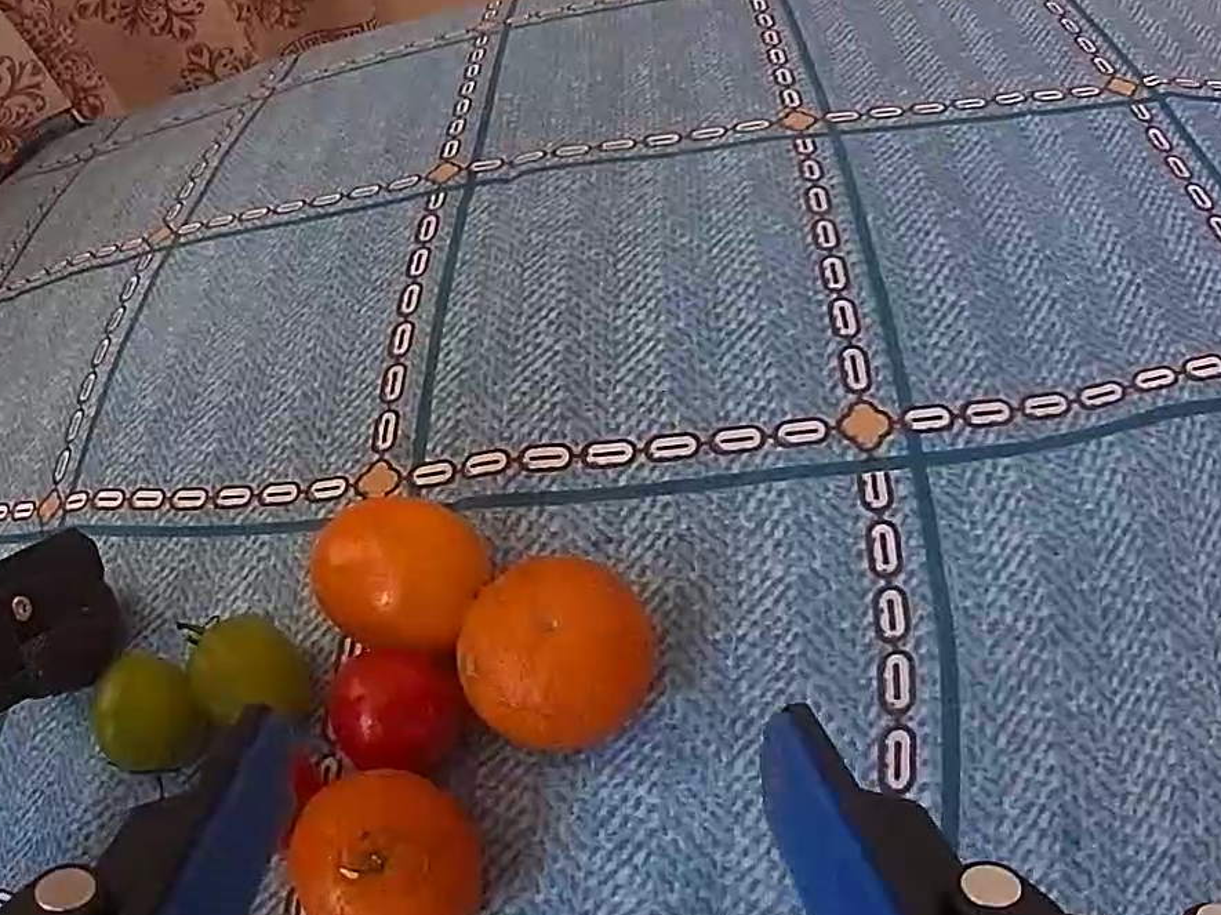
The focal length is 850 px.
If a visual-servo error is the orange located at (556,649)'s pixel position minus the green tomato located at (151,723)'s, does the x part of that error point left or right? right
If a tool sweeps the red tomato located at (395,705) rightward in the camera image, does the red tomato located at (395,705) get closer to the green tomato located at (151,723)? no
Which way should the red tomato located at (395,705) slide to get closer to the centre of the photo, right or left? right
